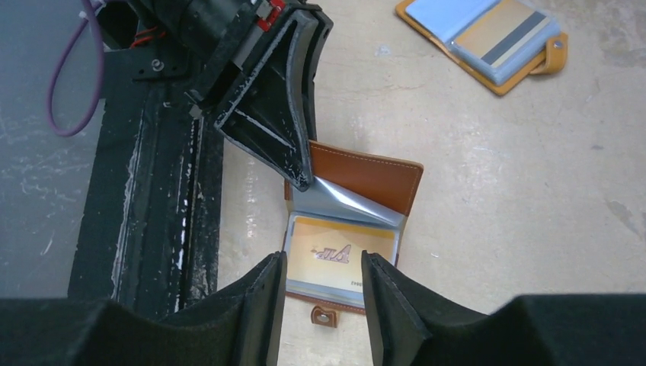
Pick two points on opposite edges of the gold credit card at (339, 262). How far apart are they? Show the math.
Physical size ≈ 5.5 cm
Opposite edges: (335, 287), (346, 223)
Apparent size = √((346 − 335)² + (287 − 223)²) = 65 px
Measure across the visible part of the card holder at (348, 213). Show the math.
Physical size ≈ 9.9 cm
Opposite edges: (289, 221), (398, 252)
Apparent size = √((398 − 289)² + (252 − 221)²) = 113 px
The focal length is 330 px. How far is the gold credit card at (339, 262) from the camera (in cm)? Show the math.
Depth = focal length × physical size ÷ apparent size = 330 × 5.5 ÷ 65 = 27.9 cm
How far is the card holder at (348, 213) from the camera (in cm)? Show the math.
Depth = focal length × physical size ÷ apparent size = 330 × 9.9 ÷ 113 = 28.9 cm
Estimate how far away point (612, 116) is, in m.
0.321
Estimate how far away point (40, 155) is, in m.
0.367
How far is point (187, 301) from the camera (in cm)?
31.2
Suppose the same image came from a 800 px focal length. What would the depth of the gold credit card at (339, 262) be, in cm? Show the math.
Depth = focal length × physical size ÷ apparent size = 800 × 5.5 ÷ 65 = 67.7 cm
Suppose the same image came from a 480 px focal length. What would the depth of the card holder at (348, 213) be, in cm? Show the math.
Depth = focal length × physical size ÷ apparent size = 480 × 9.9 ÷ 113 = 42.1 cm
